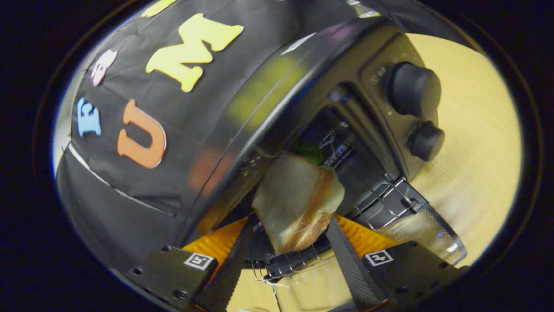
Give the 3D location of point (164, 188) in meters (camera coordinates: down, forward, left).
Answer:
(0.191, 0.653, 0.597)

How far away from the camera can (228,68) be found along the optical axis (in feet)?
1.609

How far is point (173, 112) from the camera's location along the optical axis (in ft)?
1.719

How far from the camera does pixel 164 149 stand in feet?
1.909

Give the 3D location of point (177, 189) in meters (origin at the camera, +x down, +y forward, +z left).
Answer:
(0.190, 0.671, 0.515)

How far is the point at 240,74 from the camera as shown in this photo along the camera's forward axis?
51.2cm

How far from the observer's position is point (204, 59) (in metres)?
0.449

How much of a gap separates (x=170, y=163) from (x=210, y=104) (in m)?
0.361

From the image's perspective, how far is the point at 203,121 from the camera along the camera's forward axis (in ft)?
1.877

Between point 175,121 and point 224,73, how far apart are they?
0.975 feet

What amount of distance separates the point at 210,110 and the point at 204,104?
0.038 meters

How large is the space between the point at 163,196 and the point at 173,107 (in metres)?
0.539

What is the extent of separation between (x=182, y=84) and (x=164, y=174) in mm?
484

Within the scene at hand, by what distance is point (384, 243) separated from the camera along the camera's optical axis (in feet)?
0.245

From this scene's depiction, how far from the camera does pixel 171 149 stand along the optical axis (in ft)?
1.930

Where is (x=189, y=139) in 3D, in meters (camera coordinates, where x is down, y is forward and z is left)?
(-0.079, 0.591, 0.373)

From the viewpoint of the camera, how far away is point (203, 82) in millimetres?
497

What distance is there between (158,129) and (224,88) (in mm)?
356
